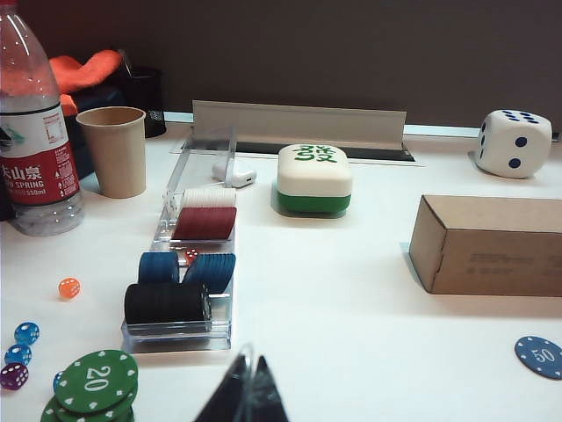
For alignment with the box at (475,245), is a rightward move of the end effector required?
Yep.

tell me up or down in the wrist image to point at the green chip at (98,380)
Down.

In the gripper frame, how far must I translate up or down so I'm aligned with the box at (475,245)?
Down 0.106 m.

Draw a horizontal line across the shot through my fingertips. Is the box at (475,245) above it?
Yep.

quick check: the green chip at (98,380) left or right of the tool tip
Left.

